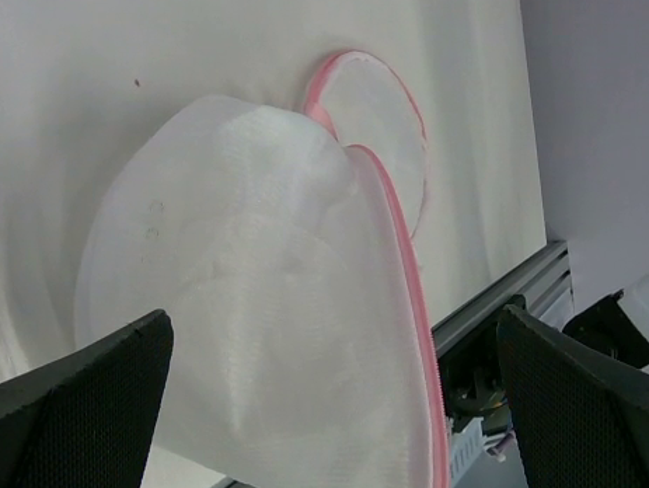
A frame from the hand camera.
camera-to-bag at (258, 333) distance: 200 millimeters
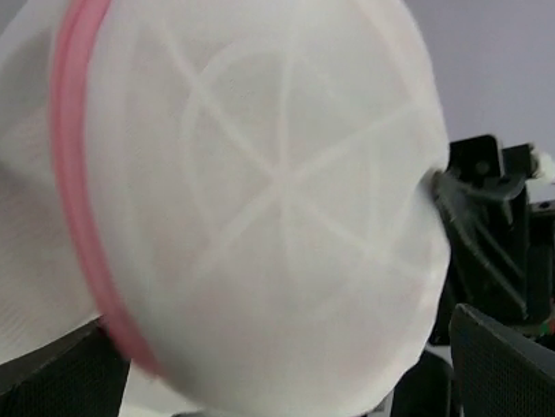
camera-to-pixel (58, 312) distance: 239 millimeters
